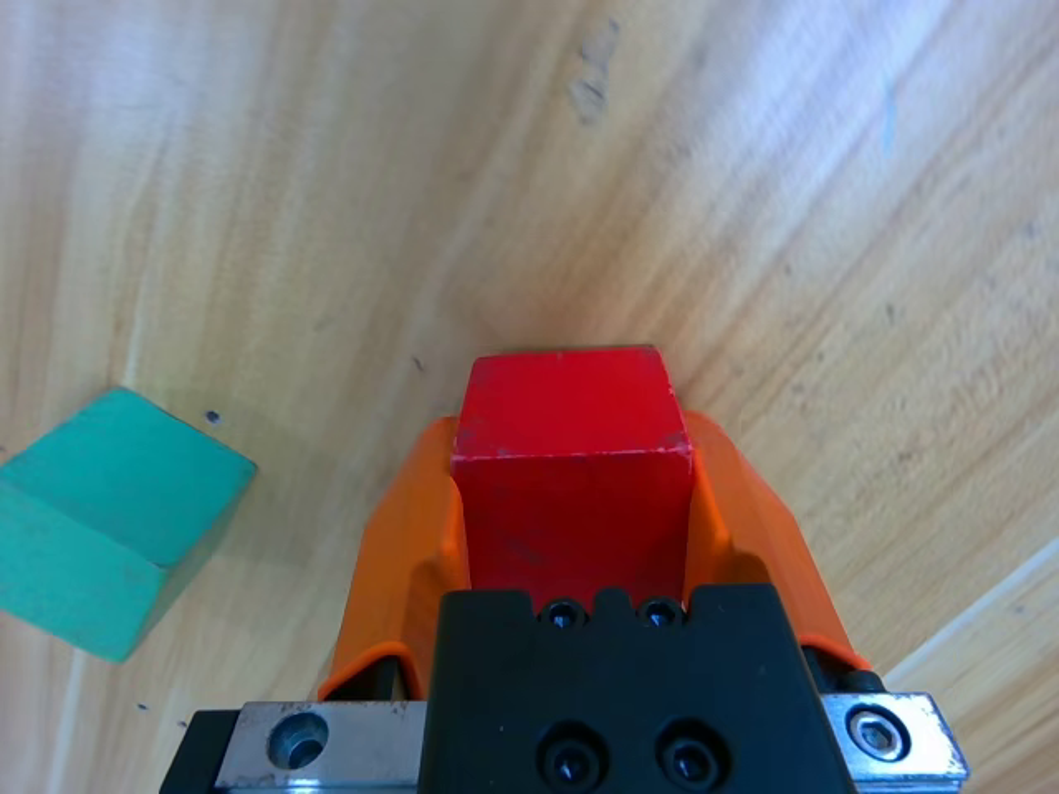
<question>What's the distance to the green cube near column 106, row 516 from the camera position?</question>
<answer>13.8 centimetres</answer>
